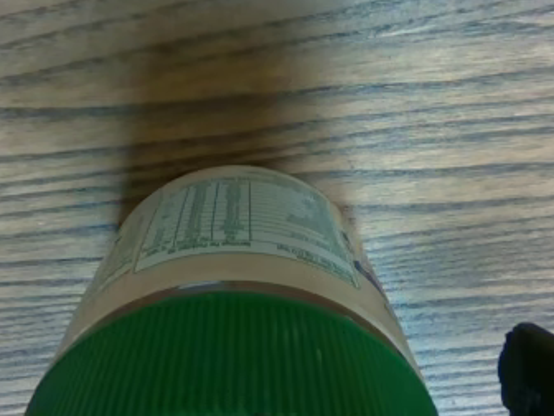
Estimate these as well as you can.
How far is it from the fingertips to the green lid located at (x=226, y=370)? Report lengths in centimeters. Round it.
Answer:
3cm
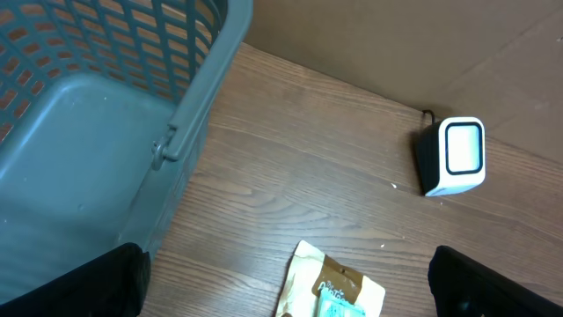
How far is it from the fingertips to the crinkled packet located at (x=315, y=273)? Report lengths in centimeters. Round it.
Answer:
35cm
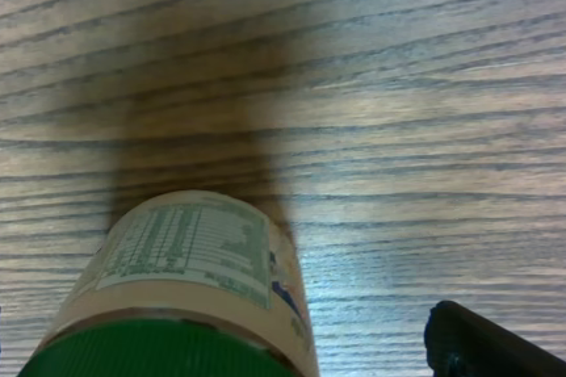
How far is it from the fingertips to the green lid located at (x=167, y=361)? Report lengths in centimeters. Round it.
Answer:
3cm
